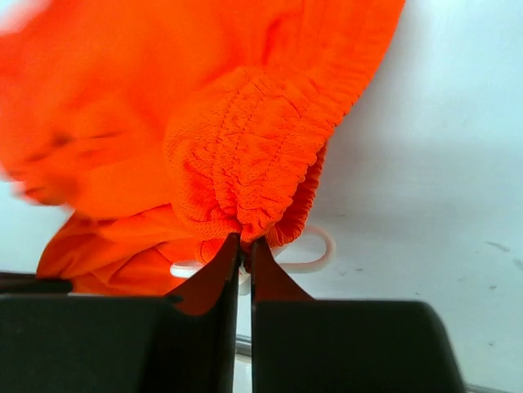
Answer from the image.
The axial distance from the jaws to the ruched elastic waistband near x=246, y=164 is 3 cm.
